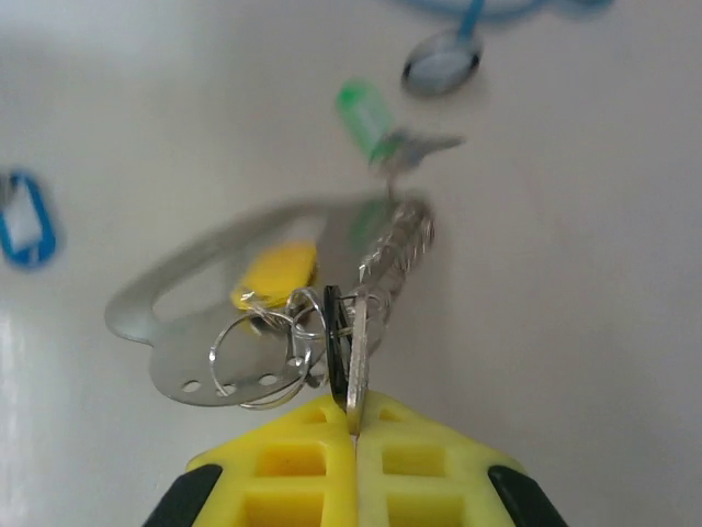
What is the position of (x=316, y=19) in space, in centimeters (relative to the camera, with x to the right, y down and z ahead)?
(-2.0, -15.0, 26.4)

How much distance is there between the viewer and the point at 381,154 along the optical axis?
0.787 feet

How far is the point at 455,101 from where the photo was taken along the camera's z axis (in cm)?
26.4

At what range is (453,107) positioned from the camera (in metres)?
0.262

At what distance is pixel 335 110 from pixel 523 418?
7.47 inches

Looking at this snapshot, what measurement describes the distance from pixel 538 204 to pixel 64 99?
0.854 feet

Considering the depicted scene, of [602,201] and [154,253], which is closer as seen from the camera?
[154,253]

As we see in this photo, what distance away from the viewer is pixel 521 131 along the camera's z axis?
10.49 inches

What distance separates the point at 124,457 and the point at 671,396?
10.47 inches

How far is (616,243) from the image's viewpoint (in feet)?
0.828

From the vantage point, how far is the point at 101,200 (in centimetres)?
20.1

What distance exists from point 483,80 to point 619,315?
0.536 feet

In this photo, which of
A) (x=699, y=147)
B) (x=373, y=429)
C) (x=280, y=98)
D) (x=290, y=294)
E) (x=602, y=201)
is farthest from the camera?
(x=699, y=147)

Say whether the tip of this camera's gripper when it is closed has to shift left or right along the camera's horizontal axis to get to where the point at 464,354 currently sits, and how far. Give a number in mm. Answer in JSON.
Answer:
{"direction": "right", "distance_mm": 55}

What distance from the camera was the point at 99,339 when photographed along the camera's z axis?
0.595 feet

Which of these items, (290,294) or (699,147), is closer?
(290,294)

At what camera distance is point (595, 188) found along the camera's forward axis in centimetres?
26.3

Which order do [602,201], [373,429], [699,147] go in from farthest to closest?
[699,147] > [602,201] > [373,429]

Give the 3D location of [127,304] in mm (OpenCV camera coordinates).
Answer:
(-97, 18, 188)

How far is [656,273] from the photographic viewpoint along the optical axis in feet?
0.821

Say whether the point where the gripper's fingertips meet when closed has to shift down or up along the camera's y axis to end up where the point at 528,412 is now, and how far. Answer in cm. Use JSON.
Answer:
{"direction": "down", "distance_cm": 3.8}

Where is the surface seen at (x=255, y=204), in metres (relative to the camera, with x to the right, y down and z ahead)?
(-0.047, -0.029, 0.216)

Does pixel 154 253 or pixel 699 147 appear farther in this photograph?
pixel 699 147

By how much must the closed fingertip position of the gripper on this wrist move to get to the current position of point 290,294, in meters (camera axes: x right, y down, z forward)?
(-0.019, -0.024, 0.033)

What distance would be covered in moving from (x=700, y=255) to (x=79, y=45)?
37.7 centimetres

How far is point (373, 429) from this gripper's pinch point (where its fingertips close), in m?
0.020

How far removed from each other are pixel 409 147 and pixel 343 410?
19.1 centimetres
